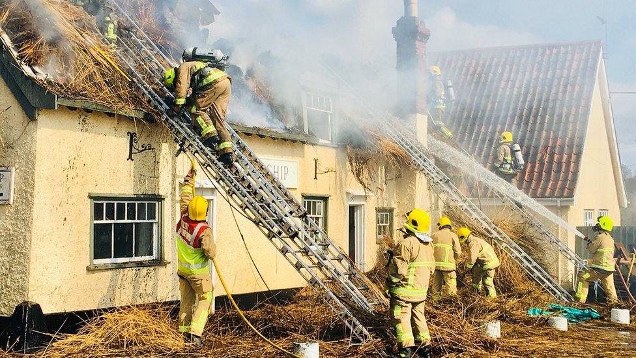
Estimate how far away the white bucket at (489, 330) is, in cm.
918.8
